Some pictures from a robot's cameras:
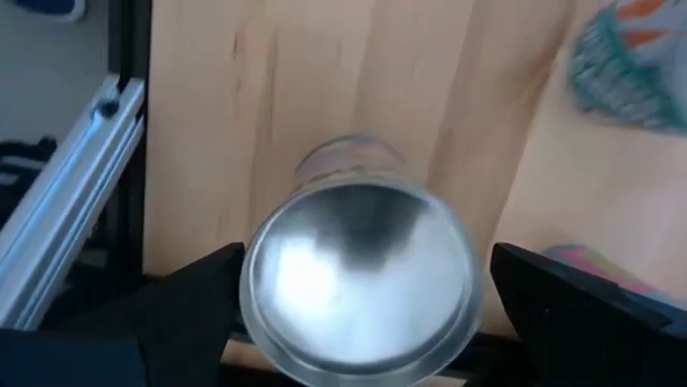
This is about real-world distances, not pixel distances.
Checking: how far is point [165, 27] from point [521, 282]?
18.0 cm
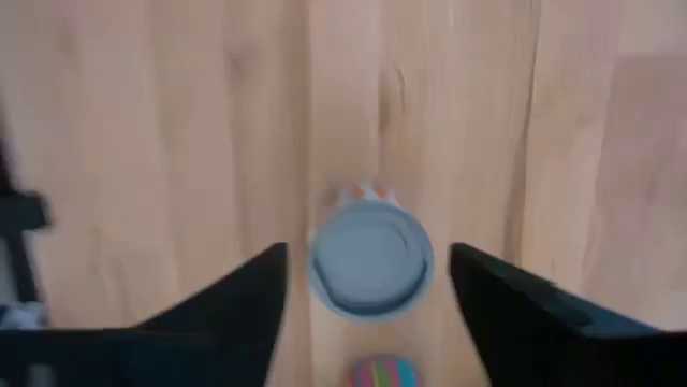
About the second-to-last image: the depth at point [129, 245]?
19.1 cm
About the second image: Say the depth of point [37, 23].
20.5 cm
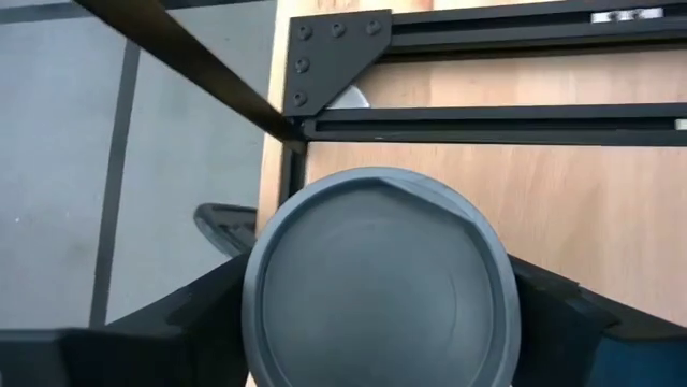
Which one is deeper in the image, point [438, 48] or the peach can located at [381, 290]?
point [438, 48]
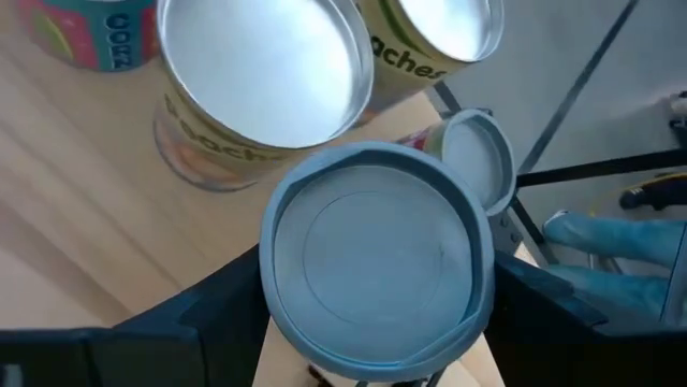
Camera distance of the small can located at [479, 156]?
22.3 cm
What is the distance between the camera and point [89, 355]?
3.6 cm
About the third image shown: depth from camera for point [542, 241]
15.2 cm
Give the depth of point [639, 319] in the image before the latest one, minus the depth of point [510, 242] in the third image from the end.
-17.1 cm
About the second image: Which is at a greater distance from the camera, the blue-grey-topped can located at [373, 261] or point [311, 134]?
point [311, 134]
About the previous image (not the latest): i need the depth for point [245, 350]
8.0 cm
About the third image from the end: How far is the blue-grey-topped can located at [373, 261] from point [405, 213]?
3.0 cm
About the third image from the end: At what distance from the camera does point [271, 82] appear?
21.1 cm
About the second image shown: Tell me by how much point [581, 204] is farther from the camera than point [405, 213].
5.2 cm
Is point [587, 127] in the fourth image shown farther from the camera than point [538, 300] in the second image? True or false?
true
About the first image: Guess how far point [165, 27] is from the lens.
16.2 cm
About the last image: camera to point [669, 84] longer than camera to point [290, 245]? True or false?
true
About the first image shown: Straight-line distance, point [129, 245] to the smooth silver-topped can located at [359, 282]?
15.1 cm
